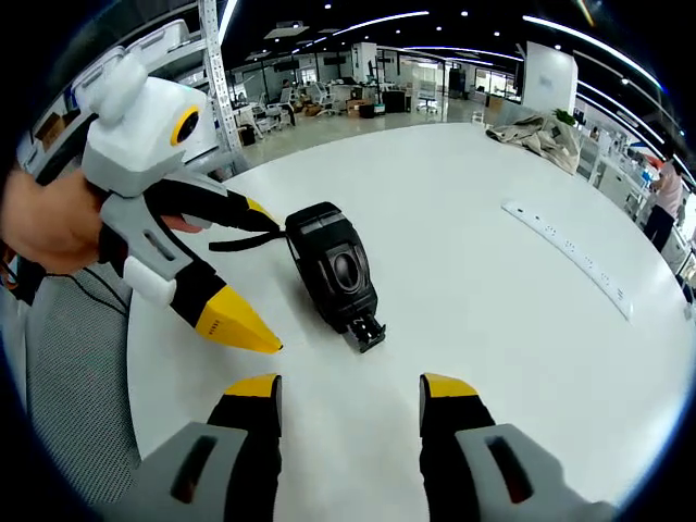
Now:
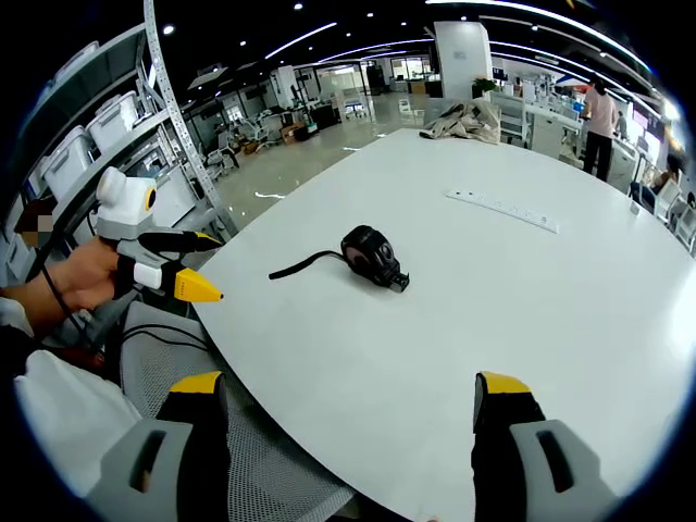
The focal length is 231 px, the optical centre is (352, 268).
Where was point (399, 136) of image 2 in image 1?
[463, 126]
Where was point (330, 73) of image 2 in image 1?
[413, 63]
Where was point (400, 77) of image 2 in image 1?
[481, 89]
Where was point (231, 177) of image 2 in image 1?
[283, 133]
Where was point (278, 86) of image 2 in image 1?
[358, 60]
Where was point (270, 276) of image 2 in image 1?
[210, 245]
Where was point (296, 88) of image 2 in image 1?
[373, 65]
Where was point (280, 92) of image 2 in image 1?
[357, 66]
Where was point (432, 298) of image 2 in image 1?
[410, 387]
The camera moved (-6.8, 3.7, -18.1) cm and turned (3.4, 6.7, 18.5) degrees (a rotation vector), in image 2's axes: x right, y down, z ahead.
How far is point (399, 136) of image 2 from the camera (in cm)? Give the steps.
Match in image 1: (463, 126)
Lens distortion: too large to triangulate
Estimated depth ~ 91.1 cm
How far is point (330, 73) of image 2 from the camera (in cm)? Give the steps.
Match in image 1: (413, 63)
Lens distortion: too large to triangulate
Estimated depth ~ 409.2 cm
